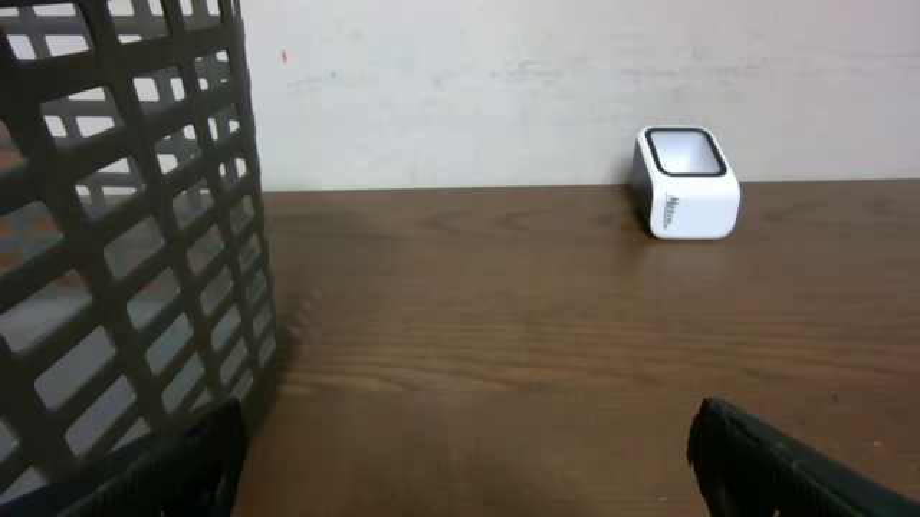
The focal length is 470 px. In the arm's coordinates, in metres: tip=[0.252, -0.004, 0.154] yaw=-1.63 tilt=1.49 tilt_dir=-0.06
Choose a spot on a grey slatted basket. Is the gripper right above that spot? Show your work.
Grey slatted basket: at (161, 106)
Spot straight below the gripper: below the image
Offset right in the image ≈ -0.113 m
Offset up in the image ≈ 0.114 m
Image right, in the arm's axes = (cos(yaw), sin(yaw)) = (cos(-1.63), sin(-1.63)) = (-0.059, -0.998)
Image up, in the arm's axes = (-sin(yaw), cos(yaw)) = (0.998, -0.059)
Move = offset right × image right + offset up × image up = -0.113 × (-0.059, -0.998) + 0.114 × (0.998, -0.059) = (0.120, 0.106) m
Goal = tip + move = (0.252, -0.004) + (0.120, 0.106) = (0.372, 0.102) m
Length of the move = √(0.120² + 0.106²) = 0.160 m
Lined up (within 0.02 m)? 0.160 ≥ 0.02, so no
